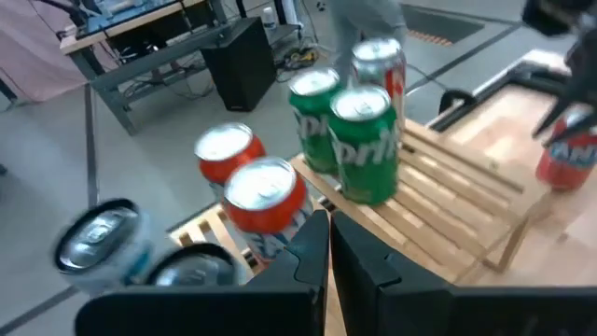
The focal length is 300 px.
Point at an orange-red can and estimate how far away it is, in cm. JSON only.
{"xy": [229, 146], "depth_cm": 27.5}
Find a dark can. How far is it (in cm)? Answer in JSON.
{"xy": [104, 246], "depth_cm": 17.3}
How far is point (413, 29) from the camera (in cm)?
292.2
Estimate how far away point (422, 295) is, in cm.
4.2
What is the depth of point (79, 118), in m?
3.254
